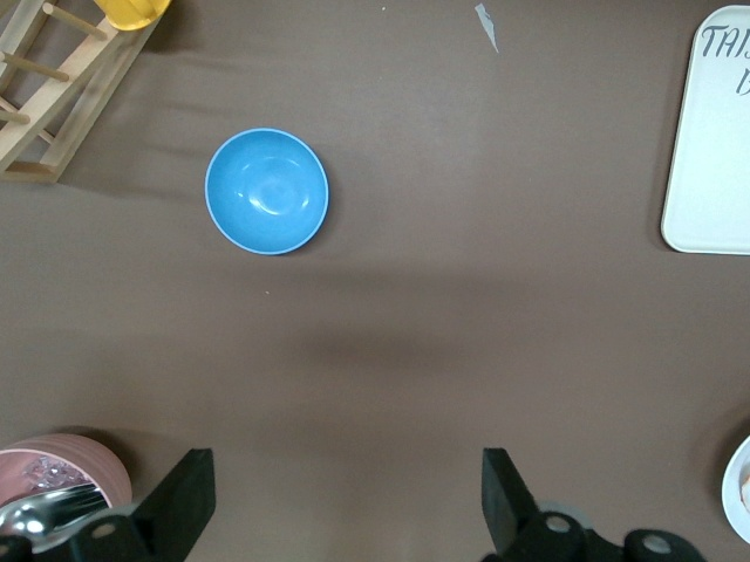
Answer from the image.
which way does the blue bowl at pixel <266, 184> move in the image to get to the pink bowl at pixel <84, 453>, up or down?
Down.
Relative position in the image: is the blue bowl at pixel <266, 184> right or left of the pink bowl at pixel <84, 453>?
Right.
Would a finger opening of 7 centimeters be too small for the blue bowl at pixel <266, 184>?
Yes.
